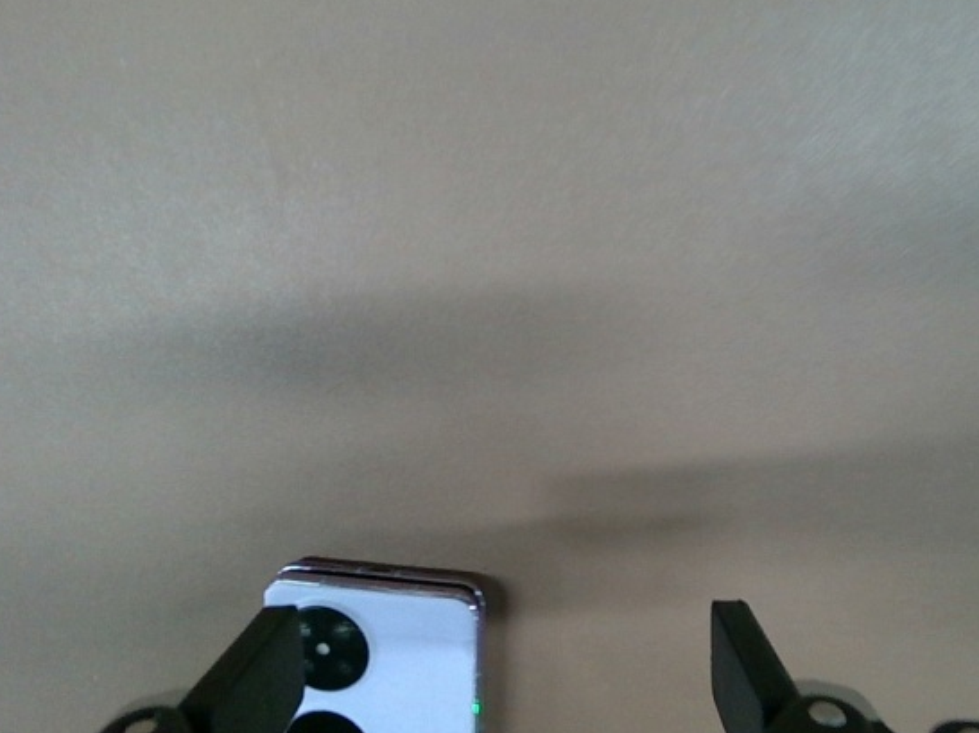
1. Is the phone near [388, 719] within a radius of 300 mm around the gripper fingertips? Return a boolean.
True
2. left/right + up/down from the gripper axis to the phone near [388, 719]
45 mm to the left, 71 mm down
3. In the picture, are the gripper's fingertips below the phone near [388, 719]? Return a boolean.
False
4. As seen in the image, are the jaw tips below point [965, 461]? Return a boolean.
True
